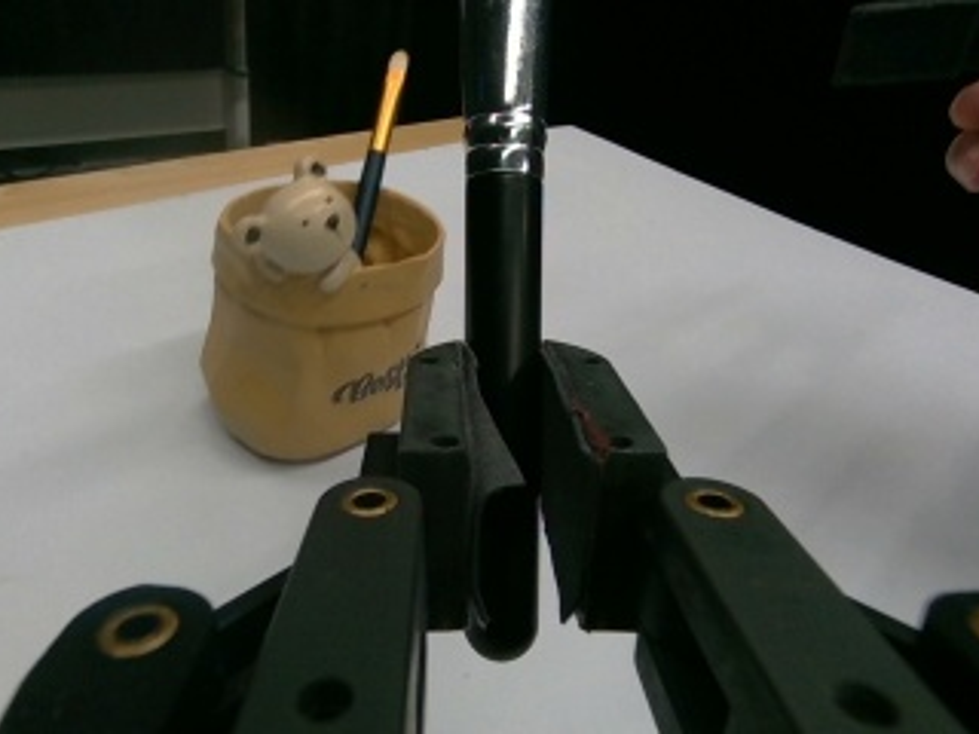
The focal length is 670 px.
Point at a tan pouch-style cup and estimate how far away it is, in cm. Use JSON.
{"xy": [310, 347], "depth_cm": 20.8}
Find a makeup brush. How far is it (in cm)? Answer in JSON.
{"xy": [371, 175], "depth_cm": 24.6}
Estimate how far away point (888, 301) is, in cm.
43.0
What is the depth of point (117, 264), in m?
0.32
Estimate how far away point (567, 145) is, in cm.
59.5
